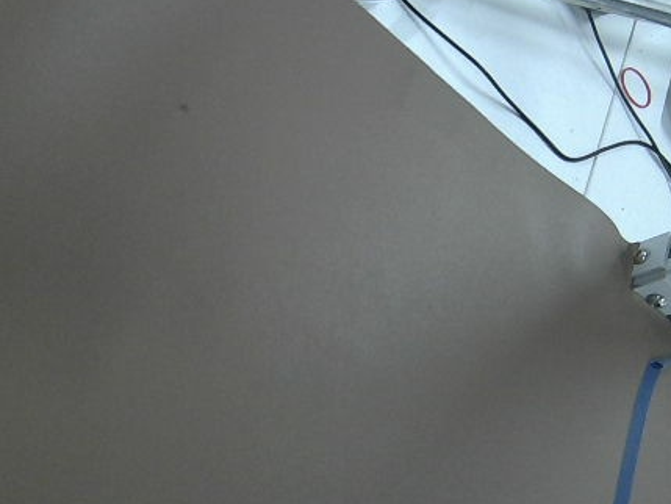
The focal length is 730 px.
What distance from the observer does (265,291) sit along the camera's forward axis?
293mm

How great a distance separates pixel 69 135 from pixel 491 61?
39.9 cm

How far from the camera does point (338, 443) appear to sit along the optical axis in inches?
11.34

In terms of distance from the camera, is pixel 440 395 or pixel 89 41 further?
pixel 440 395

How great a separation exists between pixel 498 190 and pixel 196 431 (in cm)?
20.4

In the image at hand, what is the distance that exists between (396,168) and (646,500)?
20.9cm

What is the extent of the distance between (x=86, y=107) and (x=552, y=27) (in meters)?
0.485

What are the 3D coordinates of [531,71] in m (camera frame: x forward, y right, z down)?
(0.605, 0.164, -0.152)

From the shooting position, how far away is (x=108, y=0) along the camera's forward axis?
0.971 ft

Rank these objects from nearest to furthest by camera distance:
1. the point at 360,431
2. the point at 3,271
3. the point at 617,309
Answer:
the point at 3,271, the point at 360,431, the point at 617,309

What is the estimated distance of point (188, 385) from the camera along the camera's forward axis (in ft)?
0.869

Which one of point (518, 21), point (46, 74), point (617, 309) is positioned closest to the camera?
point (46, 74)

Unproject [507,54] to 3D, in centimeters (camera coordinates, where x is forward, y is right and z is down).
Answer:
(59.6, 14.2, -16.4)

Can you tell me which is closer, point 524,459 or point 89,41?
point 89,41

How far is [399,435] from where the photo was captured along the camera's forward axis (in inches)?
11.95

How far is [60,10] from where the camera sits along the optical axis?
0.284 metres

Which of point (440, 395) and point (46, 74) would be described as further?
point (440, 395)

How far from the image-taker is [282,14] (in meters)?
0.341

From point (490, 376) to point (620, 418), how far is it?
87mm

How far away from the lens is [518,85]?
0.590 meters

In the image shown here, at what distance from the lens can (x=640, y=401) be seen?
0.386 metres

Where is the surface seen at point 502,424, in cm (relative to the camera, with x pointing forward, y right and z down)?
(33.4, 7.7, 7.9)

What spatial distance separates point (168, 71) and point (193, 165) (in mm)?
42
